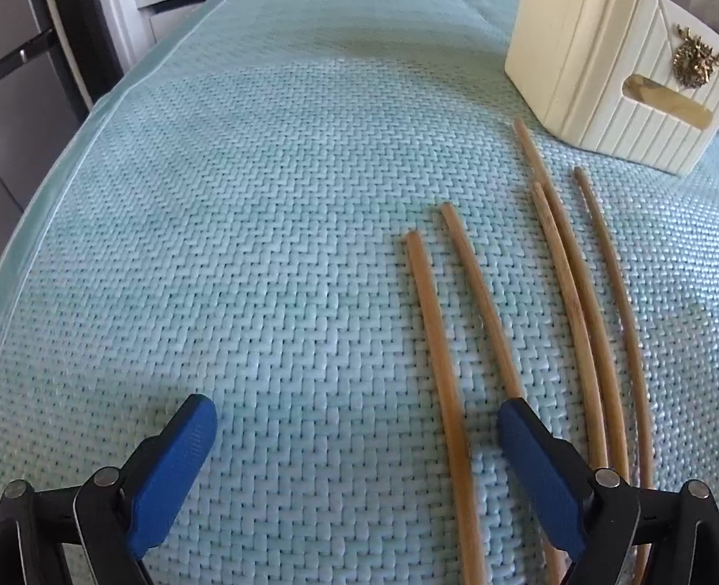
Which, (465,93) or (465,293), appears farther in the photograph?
(465,93)

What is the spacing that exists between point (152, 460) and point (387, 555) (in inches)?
2.90

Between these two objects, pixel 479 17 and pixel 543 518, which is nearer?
pixel 543 518

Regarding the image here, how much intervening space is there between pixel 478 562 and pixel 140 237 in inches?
7.57

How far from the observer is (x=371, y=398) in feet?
0.388

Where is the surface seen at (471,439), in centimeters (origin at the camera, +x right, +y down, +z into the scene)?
(3.7, 4.8, 11.1)

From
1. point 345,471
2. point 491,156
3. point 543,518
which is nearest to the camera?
point 543,518

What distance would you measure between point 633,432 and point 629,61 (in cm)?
19.5

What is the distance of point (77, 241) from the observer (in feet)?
0.505

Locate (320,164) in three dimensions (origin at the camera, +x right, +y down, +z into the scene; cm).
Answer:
(-2.0, -6.5, 17.9)

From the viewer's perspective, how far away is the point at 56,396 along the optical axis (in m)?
0.111

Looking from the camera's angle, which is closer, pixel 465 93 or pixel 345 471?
pixel 345 471

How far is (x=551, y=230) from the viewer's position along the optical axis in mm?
152

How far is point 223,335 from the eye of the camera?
12.9cm

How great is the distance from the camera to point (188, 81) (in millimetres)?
239

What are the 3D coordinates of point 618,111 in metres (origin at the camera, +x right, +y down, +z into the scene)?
(0.163, -0.114, 0.167)

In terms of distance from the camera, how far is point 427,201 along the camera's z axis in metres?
0.165

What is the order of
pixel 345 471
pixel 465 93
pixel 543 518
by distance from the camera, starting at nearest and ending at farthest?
pixel 543 518
pixel 345 471
pixel 465 93

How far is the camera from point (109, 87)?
0.517 m

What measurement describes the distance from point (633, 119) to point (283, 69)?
0.827 ft

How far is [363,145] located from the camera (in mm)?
187

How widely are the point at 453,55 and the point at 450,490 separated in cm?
31.9

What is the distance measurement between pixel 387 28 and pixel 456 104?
165 millimetres
